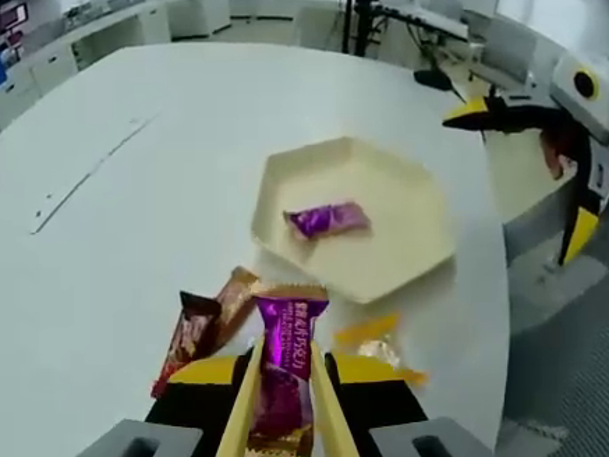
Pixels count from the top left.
Along the camera's viewing axis, the brown bar at (184, 333) is twenty centimetres out.
The nearer to the camera, of the orange-brown candy at (233, 293) and the cream hexagonal tray at (371, 212), is the orange-brown candy.
The scene depth at the yellow-wrapped candy at (378, 344) is twenty-one centimetres.
The image puts the purple candy at (283, 372) at a depth of twelve centimetres.
The white table at (64, 275) lies at roughly twenty-five centimetres from the camera.
Ranking the spot at pixel (205, 226) and the spot at pixel (254, 369) by depth, the farther comes out as the spot at pixel (205, 226).
